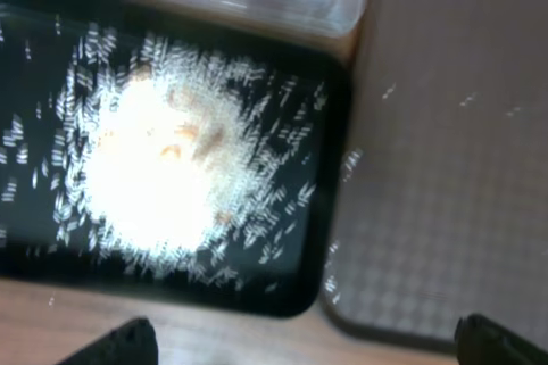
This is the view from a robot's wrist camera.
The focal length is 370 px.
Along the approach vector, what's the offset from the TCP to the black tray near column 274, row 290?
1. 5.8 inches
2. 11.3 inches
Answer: 1
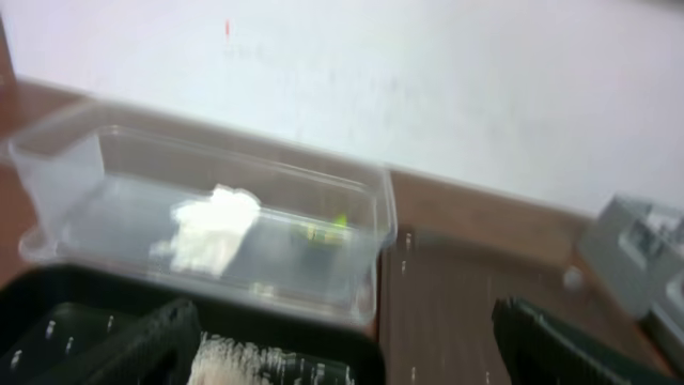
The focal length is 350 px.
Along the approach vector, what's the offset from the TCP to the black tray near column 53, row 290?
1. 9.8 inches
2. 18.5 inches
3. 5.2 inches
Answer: 3
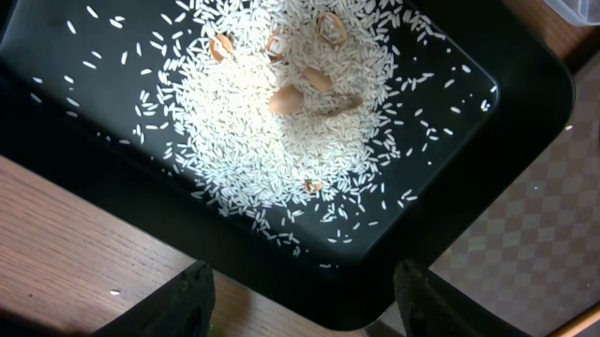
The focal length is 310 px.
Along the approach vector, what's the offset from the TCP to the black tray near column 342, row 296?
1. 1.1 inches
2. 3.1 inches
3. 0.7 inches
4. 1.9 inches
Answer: 2
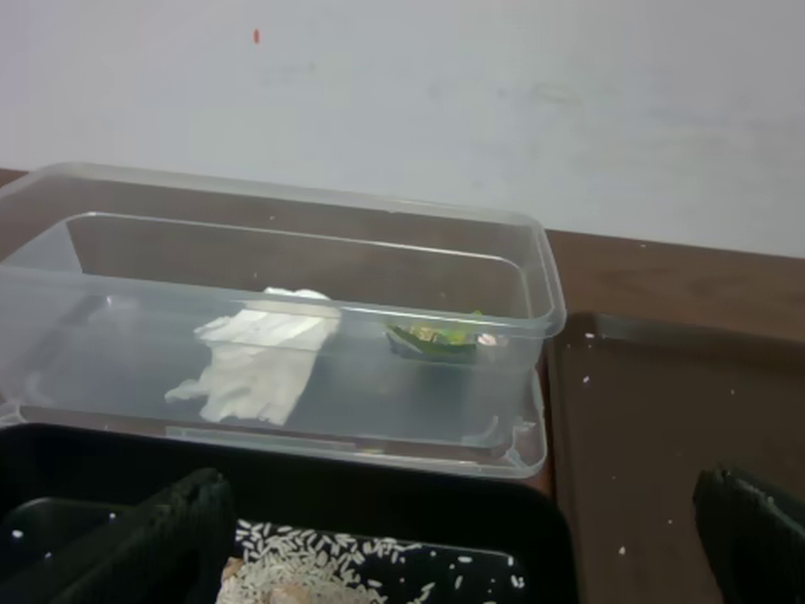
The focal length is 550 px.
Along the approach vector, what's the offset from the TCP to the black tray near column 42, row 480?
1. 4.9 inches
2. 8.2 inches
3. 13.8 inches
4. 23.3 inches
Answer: 1
